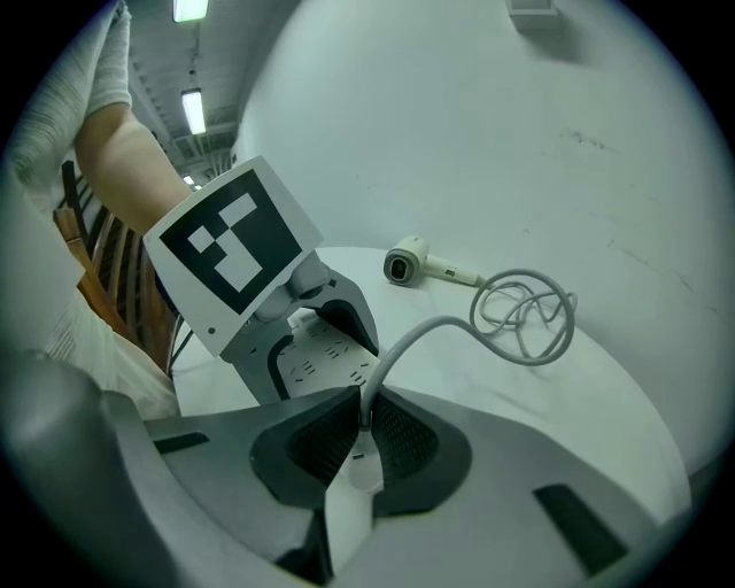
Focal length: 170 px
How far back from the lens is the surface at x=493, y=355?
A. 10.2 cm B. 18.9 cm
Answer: B. 18.9 cm
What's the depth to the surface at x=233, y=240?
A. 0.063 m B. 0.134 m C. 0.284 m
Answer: A. 0.063 m
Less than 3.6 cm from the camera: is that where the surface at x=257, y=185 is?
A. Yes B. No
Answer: B. No
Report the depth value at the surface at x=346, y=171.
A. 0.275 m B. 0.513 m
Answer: B. 0.513 m
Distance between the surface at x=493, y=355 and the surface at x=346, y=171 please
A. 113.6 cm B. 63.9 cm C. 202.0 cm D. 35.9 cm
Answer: B. 63.9 cm
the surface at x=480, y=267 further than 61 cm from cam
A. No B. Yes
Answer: A. No
